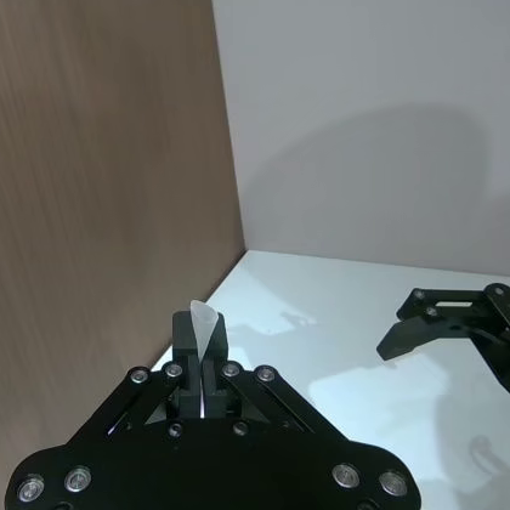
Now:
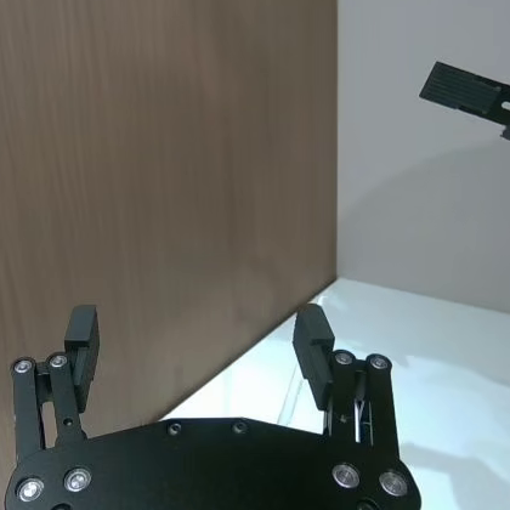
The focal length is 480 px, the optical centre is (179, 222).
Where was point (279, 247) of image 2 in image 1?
[184, 238]
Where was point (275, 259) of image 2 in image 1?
[181, 251]
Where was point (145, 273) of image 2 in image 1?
[43, 310]
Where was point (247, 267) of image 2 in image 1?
[153, 268]
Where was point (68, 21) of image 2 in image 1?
out of view
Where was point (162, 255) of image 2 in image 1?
[59, 286]
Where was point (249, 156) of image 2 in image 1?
[138, 158]
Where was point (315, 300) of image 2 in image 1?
[227, 278]
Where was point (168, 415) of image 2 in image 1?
hidden
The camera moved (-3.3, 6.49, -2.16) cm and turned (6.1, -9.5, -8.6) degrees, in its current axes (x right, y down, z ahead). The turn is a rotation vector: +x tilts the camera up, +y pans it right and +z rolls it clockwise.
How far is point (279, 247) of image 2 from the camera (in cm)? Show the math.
Same point in image 1: (184, 238)
Lens distortion: small
Without the rotation = (184, 238) rotated by (-6.1, 9.5, 8.6) degrees = (258, 297)
Shift in y = 297 − 247 = 50 px
Pixels from centre = 297 − 222 = 75 px
Depth = (focal length × move down − pixels from centre × move ahead) ÷ shift = (480 × 6.49 − 75 × (-2.16)) ÷ 50 = (3115.2 − (-162)) ÷ 50 = 3277.2 ÷ 50 = 65.5 cm
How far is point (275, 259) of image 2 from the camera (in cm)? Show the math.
Same point in image 1: (181, 251)
Lens distortion: small
Without the rotation = (181, 251) rotated by (-6.1, 9.5, 8.6) degrees = (253, 310)
Shift in y = 310 − 259 = 51 px
Pixels from centre = 310 − 222 = 88 px
Depth = (focal length × move down − pixels from centre × move ahead) ÷ shift = (480 × 6.49 − 88 × (-2.16)) ÷ 51 = (3115.2 − (-190.08)) ÷ 51 = 3305.28 ÷ 51 = 64.8 cm
